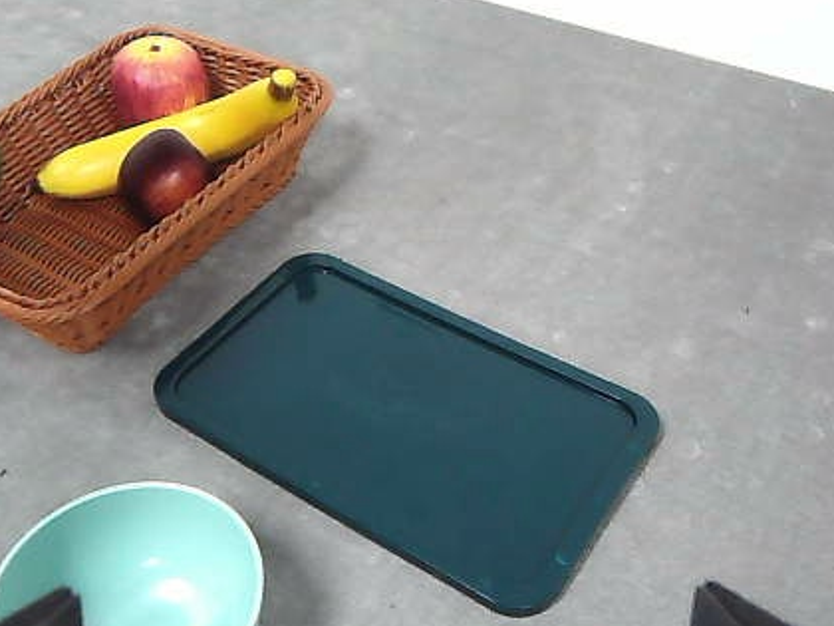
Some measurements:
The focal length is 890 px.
With columns numbered from the left edge, is the column shift that would bring the bowl at (161, 561) to the centre positive or negative?
Answer: Positive
Which half of the photo would a careless crop have to discard to lose the bowl at (161, 561), right or left?
Answer: Left
